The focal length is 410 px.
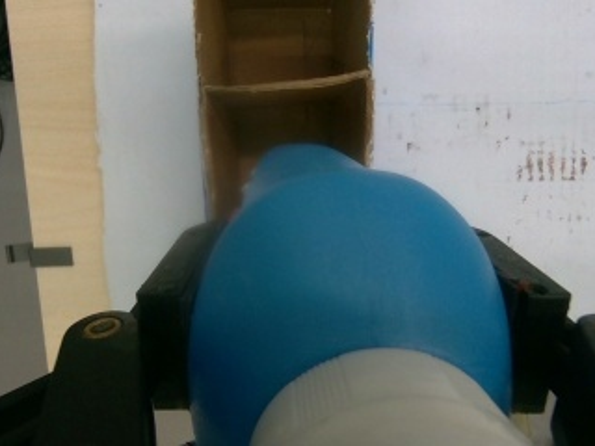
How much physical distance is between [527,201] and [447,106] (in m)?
0.145

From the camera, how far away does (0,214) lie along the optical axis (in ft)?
3.509

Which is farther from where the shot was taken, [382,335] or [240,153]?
[240,153]

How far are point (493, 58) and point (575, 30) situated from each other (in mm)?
95

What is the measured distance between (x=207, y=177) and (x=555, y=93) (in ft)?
1.321

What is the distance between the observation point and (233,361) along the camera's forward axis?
0.067 m

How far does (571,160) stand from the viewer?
45.0 cm

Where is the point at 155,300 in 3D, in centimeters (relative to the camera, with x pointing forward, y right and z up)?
(7.5, -2.7, -1.4)

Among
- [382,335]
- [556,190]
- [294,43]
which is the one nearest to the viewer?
[382,335]

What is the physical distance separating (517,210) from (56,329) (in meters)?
0.534

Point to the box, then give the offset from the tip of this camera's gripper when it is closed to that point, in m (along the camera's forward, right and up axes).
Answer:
(212,140), offset (0.134, -0.061, 0.058)

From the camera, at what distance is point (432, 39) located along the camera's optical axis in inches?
15.97

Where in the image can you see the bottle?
(337, 223)

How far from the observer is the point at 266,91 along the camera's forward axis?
239mm

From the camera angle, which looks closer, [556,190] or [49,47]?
[49,47]

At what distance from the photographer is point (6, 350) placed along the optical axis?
1.124m

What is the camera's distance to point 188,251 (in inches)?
3.65

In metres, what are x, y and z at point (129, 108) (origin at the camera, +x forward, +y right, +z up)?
(0.403, -0.169, 0.115)

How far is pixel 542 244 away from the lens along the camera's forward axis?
1.525 ft
